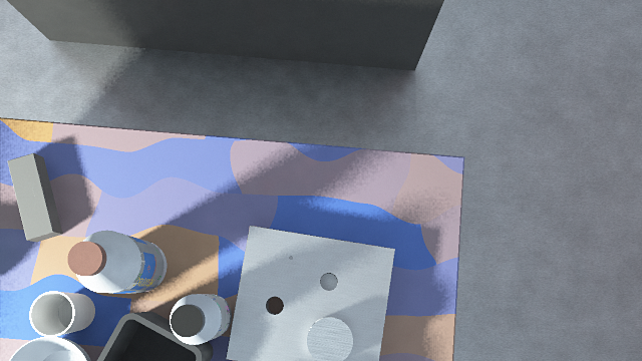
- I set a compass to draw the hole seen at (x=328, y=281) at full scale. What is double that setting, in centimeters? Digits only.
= 1.9
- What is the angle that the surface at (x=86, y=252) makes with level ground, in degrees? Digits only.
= 0
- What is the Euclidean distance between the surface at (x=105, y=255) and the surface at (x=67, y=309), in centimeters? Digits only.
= 20.1
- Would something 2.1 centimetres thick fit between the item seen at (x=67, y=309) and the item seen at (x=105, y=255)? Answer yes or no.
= Yes
